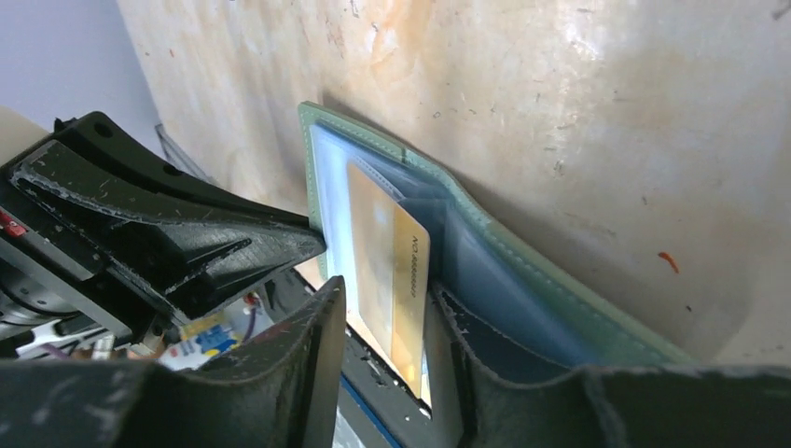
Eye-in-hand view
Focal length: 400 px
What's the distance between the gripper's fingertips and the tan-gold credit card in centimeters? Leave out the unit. 2.0
